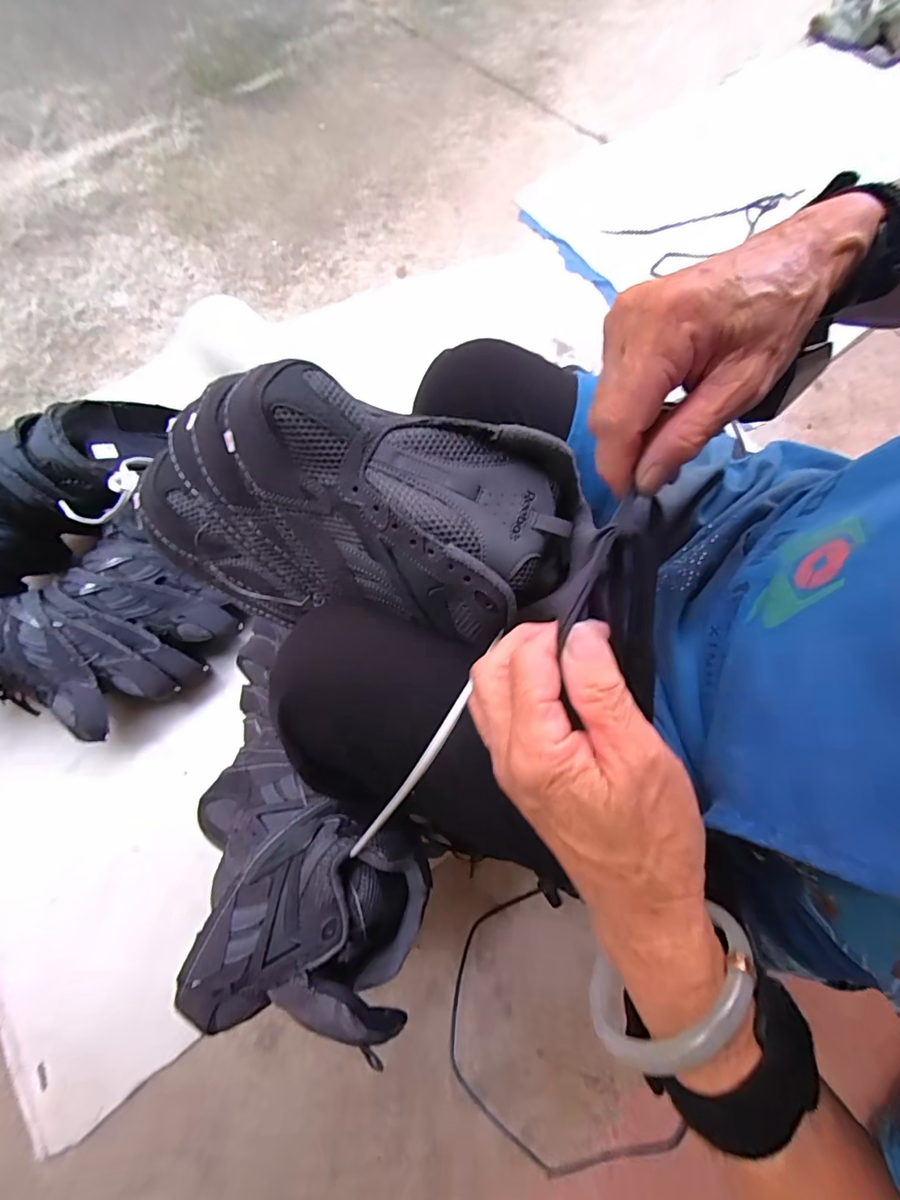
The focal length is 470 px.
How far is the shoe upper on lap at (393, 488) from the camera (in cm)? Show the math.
Edges: (158, 454), (566, 578)
True size ≈ 26.7 cm
Size in the image = √((566 - 158)² + (578 - 454)²) = 426 px
Depth = focal length × true size / size in the image = 470 × 26.7 / 426 = 29.5 cm
